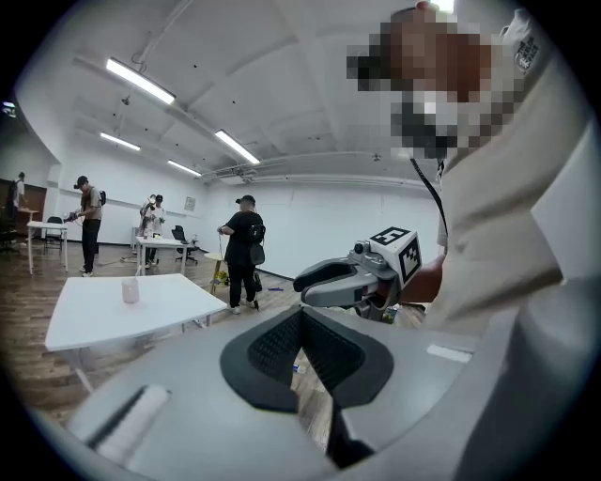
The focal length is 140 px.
pixel x=289, y=284 observed depth (m) = 3.4
pixel x=198, y=183 depth beyond pixel x=335, y=222 (m) = 1.4
nearer to lens (pixel x=431, y=219 / pixel x=195, y=210) = pixel x=431, y=219
sensor-to-pixel x=229, y=197 distance (m) = 4.8
